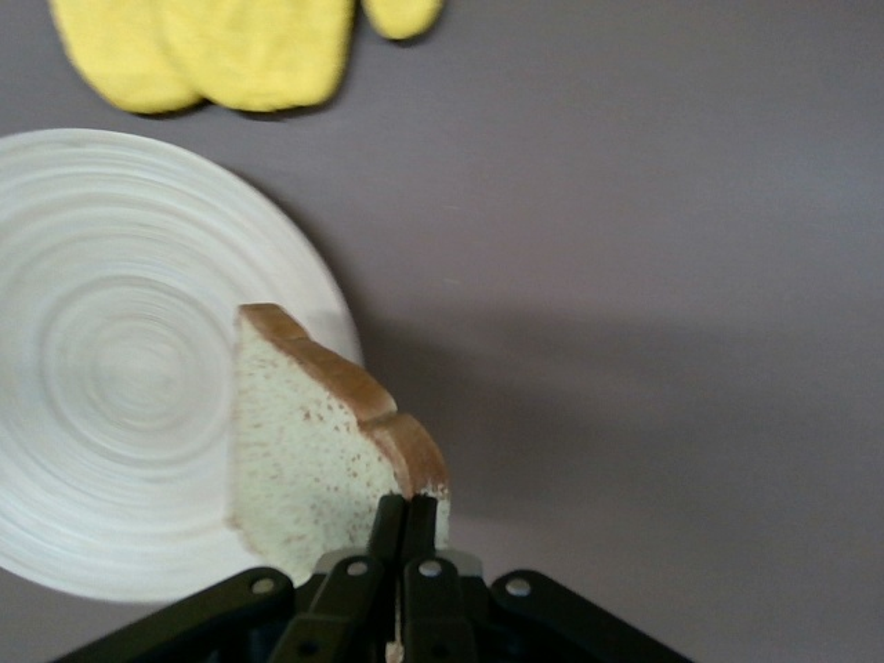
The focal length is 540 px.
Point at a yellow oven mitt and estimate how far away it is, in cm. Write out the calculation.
Location: (234, 49)
Edge pixels: (68, 56), (347, 56)
Span in pixels = 347 - 68 = 279 px
Actual span ~ 15.7 cm
Depth = focal length * actual span / span in pixels = 540 * 15.7 / 279 = 30.4 cm
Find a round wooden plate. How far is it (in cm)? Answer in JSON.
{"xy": [111, 363], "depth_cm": 33.9}
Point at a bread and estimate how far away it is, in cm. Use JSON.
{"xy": [311, 446], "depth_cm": 17.9}
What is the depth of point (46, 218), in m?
0.31
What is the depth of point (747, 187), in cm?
33.8
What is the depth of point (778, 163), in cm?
33.5
